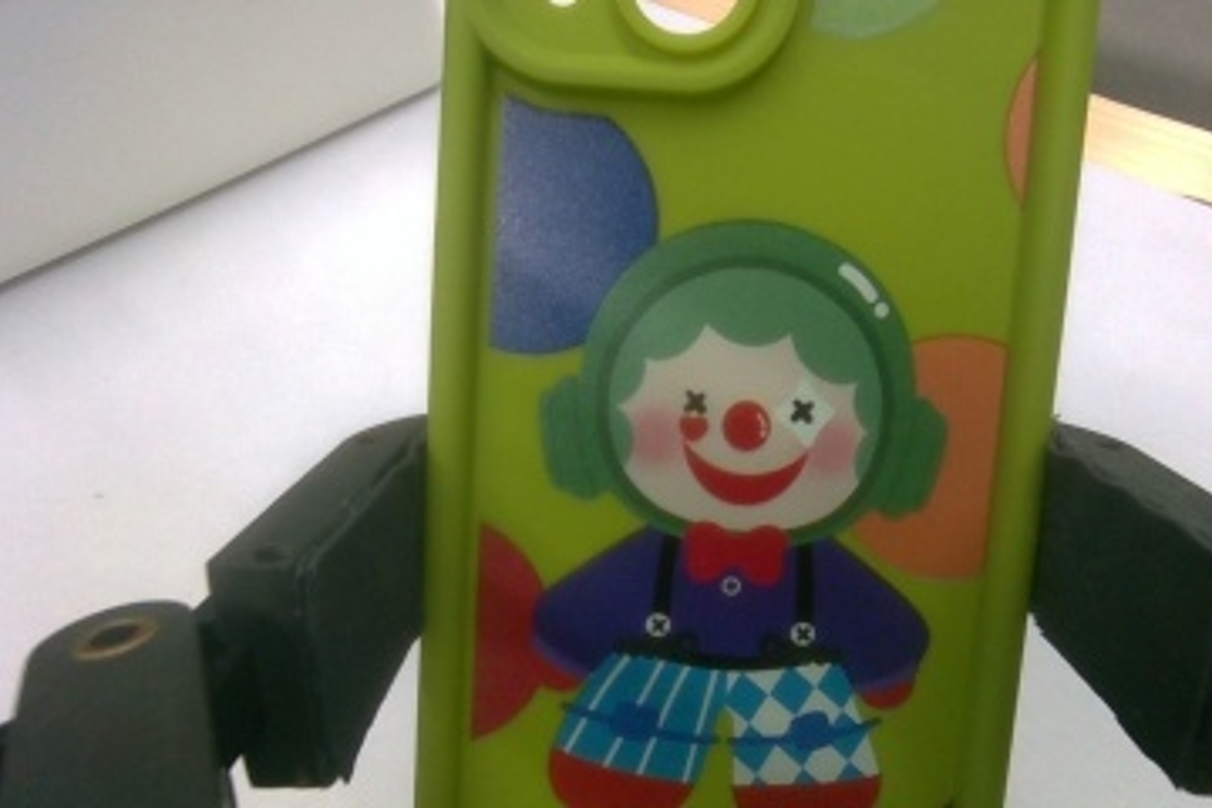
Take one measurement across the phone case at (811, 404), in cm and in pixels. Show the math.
Physical span ~ 6.5 cm
Edges: (431, 392), (1047, 413)
Apparent span = sqrt((1047 - 431)**2 + (413 - 392)**2) = 616 px
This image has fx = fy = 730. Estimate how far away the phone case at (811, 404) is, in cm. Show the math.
Distance from the camera = focal length * physical span / apparent span = 730 * 6.5 / 616 = 7.7 cm
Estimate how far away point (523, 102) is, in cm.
7.4
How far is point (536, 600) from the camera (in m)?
0.083
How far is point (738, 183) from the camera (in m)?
0.074
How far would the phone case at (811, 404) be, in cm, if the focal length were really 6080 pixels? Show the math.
Distance from the camera = focal length * physical span / apparent span = 6080 * 6.5 / 616 = 64.2 cm
